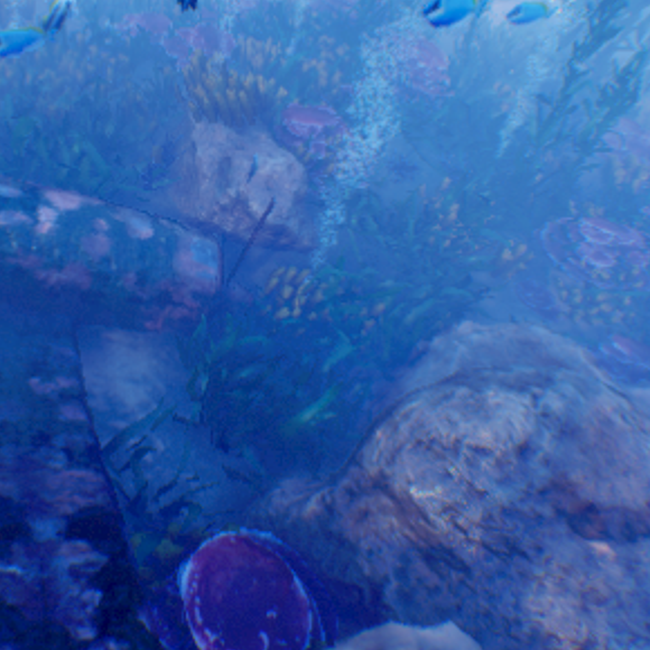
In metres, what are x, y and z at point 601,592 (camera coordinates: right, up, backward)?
(2.09, -2.03, -6.54)

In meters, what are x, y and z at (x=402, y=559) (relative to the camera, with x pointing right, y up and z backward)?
(0.57, -1.88, -6.56)

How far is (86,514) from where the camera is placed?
16.3 ft

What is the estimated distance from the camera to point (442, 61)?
1417 centimetres

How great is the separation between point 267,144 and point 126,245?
3404mm

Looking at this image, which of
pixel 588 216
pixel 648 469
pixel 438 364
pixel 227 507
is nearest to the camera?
pixel 648 469

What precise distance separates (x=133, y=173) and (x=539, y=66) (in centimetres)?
1062

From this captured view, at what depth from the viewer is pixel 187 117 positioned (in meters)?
10.7

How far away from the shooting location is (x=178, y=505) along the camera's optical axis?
22.6 feet

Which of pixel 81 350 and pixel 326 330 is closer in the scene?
pixel 81 350

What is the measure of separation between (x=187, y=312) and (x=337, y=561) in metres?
3.35

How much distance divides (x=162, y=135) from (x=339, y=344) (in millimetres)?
4790

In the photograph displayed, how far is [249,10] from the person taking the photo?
1458cm

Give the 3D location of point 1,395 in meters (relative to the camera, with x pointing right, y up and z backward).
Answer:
(-2.96, -0.64, -6.30)

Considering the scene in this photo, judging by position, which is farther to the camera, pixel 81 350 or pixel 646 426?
pixel 81 350

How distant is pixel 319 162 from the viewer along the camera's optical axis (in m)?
11.1

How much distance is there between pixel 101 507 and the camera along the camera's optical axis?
16.6ft

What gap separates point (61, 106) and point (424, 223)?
6113 mm

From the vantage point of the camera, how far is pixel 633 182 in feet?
45.8

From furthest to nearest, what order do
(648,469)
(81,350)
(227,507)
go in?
1. (81,350)
2. (227,507)
3. (648,469)

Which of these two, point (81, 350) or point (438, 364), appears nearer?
point (81, 350)

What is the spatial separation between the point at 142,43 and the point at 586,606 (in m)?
11.5

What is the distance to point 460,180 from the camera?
12289mm
